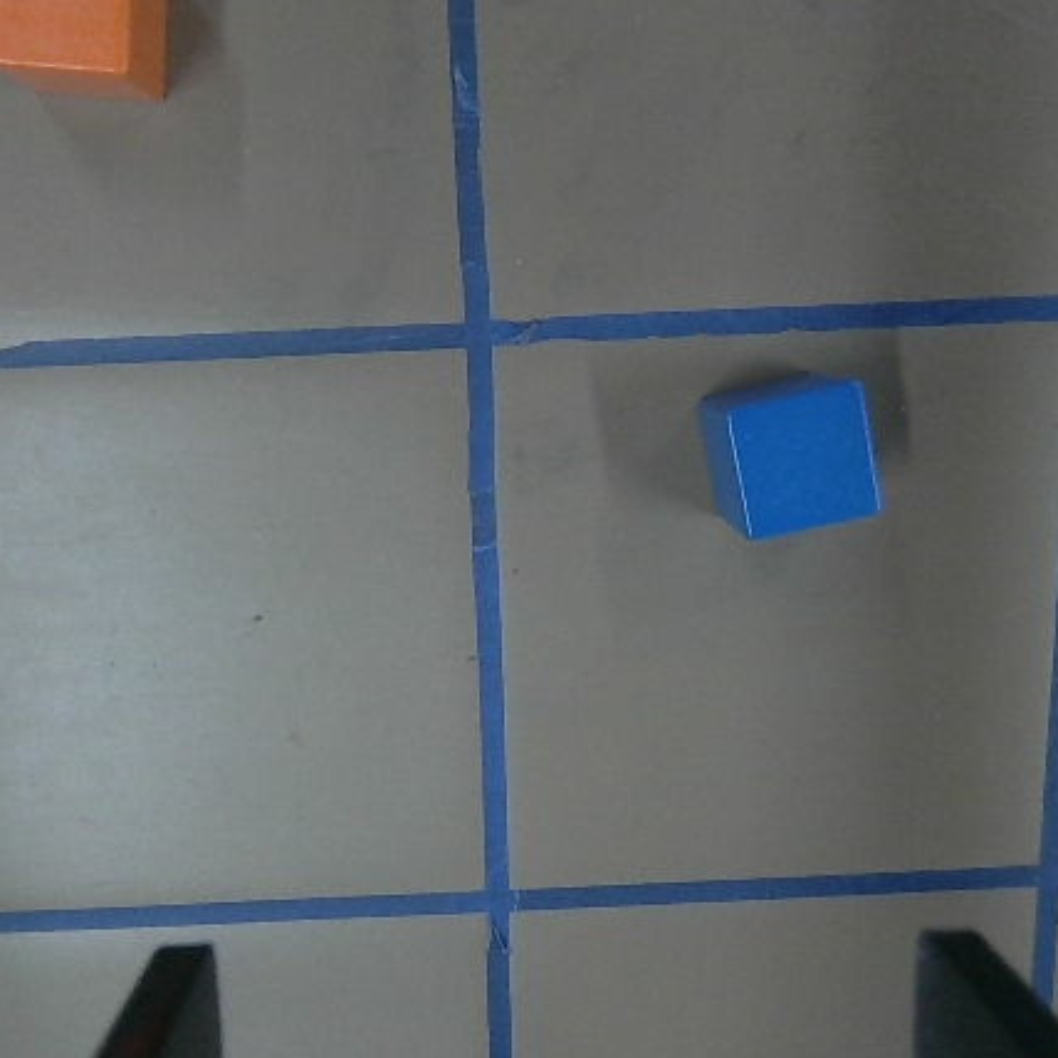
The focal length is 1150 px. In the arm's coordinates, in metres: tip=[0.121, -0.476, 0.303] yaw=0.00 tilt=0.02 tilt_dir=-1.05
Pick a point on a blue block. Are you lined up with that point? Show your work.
Blue block: pixel (792, 461)
Going straight down, the gripper lands at: (498, 592)
Gap right in the image ≈ 0.104 m
Gap up in the image ≈ 0.055 m
Image right, in the arm's axes = (cos(yaw), sin(yaw)) = (cos(0.00), sin(0.00)) = (1.000, 0.000)
Image up, in the arm's axes = (-sin(yaw), cos(yaw)) = (0.000, 1.000)
Move = gap right × image right + gap up × image up = 0.104 × (1.000, 0.000) + 0.055 × (0.000, 1.000) = (0.104, 0.055) m
New position = tip + move = (0.121, -0.476) + (0.104, 0.055) = (0.225, -0.421) m
Length of the move = √(0.104² + 0.055²) = 0.118 m
Lined up (within 0.02 m)? 0.118 ≥ 0.02, so no
